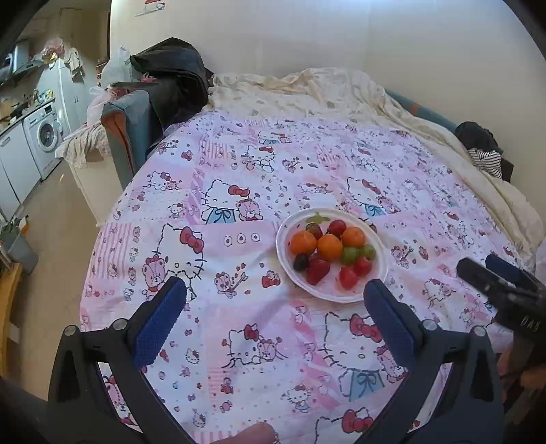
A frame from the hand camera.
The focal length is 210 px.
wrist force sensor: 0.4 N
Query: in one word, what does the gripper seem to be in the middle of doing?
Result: reaching
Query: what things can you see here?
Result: there's a plate of fruit on a cartoon-print sheet, with dark gripper fingers in front, a couch with a black jacket on it, and a washing machine in the back.
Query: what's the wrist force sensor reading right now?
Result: 0.4 N
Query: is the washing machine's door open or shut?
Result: it looks shut
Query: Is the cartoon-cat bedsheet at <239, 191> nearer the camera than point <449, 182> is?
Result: yes
